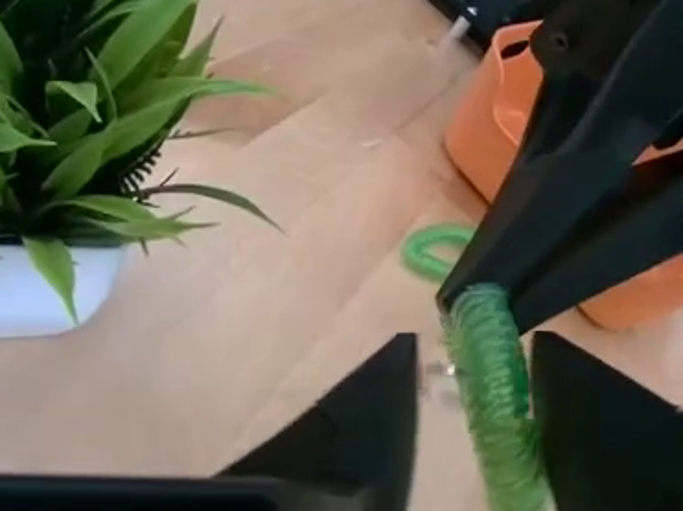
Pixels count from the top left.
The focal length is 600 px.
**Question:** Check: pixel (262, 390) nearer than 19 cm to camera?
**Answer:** No.

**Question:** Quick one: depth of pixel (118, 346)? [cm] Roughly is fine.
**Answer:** Its depth is about 23 cm.

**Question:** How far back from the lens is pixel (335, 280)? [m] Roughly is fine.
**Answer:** Estimated at 0.29 m.

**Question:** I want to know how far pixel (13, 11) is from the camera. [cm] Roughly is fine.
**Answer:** Estimated at 12 cm.

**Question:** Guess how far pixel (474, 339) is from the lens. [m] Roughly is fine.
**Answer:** Roughly 0.10 m.

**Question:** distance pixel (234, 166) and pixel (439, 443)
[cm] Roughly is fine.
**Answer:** That's roughly 16 cm.

